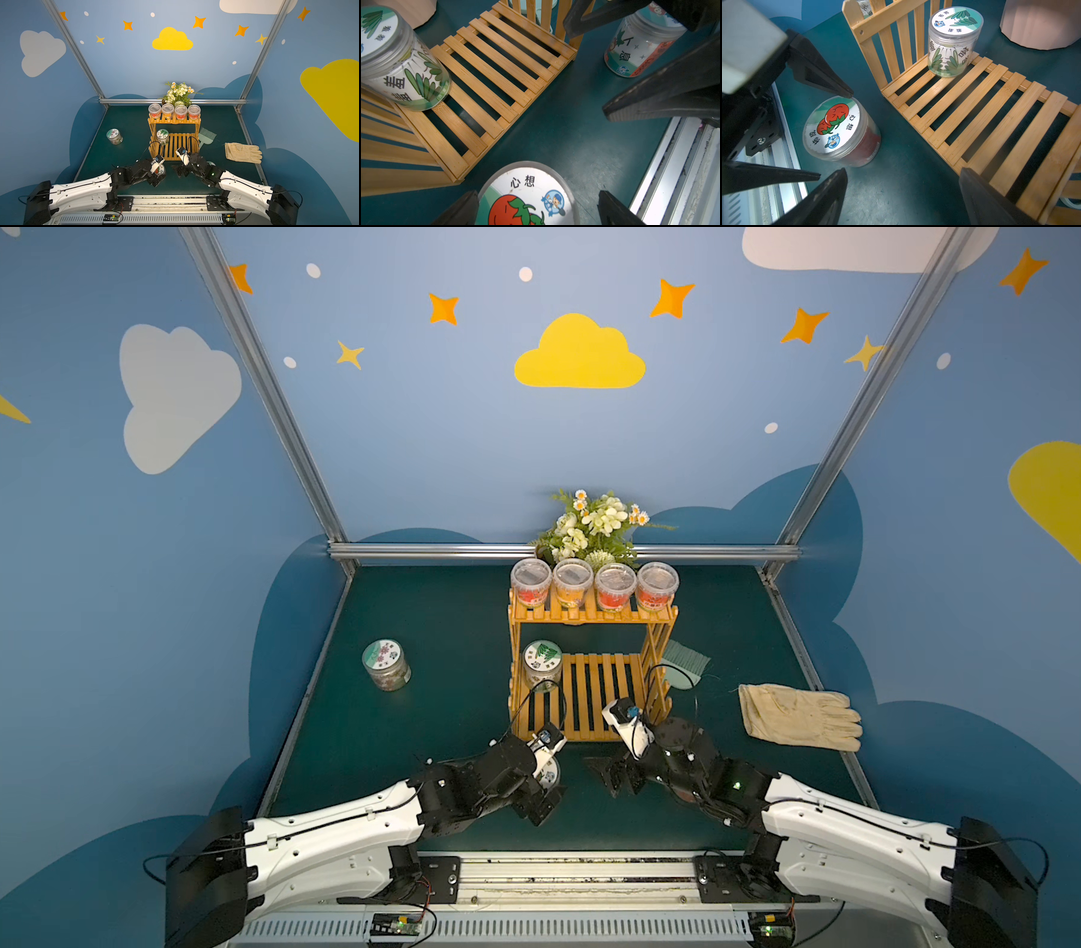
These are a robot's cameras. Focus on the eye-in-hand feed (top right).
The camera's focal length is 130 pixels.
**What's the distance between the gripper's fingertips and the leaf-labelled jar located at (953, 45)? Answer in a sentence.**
That's about 7.8 inches.

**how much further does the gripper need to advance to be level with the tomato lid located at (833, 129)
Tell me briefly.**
2.7 inches.

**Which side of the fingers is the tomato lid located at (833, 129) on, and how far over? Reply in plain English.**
Roughly 3.5 inches to the left for the tomato lid located at (833, 129).

